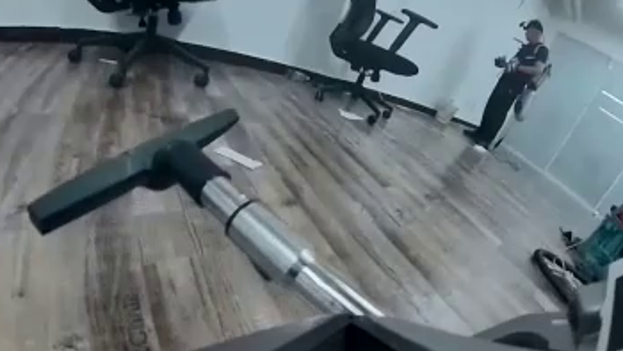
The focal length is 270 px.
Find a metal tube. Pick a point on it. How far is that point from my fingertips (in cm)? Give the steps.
Where the fingertips would meet: at (369, 306), depth: about 11.0 cm
Metal tube: at (299, 261), depth: about 17.1 cm
Ahead = object depth - fingertip depth = 17.1 - 11.0 = 6.1 cm
Right of the fingertips: about -4.1 cm
Down from the fingertips: about -0.2 cm
Straight-line distance = sqrt(ahead^2 + right^2 + down^2) = sqrt(6.1^2 + (-4.1)^2 + (-0.2)^2) = 7.4 cm
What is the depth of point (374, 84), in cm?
260.7
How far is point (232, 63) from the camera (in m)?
1.690
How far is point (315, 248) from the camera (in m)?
0.621
